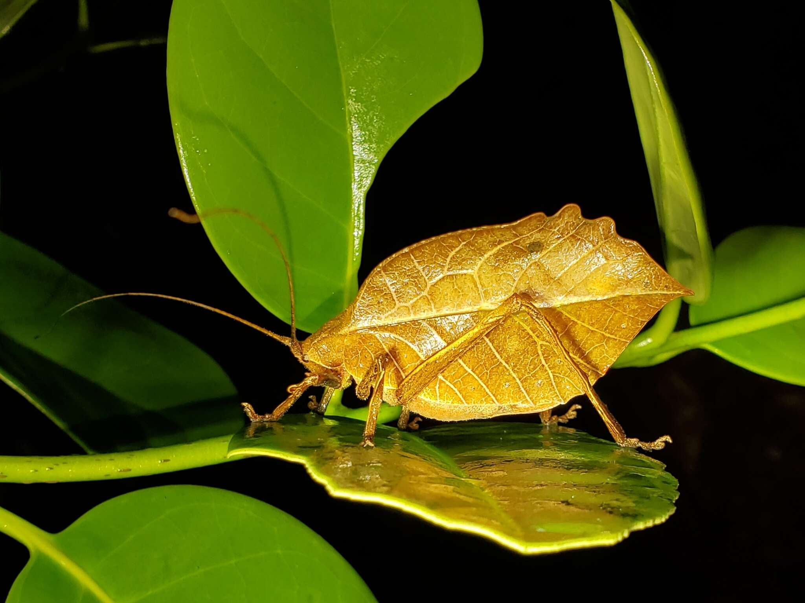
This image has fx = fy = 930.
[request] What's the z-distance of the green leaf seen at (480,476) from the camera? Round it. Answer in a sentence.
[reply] Measured from the camera, the green leaf seen at (480,476) is 0.10 metres away.
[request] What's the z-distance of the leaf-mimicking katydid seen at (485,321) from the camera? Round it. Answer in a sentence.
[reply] Measured from the camera, the leaf-mimicking katydid seen at (485,321) is 0.12 metres away.
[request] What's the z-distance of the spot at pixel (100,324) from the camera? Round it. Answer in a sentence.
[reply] Measured from the camera, the spot at pixel (100,324) is 0.14 metres away.
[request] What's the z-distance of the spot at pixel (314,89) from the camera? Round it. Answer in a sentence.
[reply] Measured from the camera, the spot at pixel (314,89) is 0.12 metres away.
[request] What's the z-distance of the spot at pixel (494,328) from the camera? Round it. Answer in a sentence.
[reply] Measured from the camera, the spot at pixel (494,328) is 0.12 metres away.
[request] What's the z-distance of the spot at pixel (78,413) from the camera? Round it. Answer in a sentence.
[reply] Measured from the camera, the spot at pixel (78,413) is 0.13 metres away.
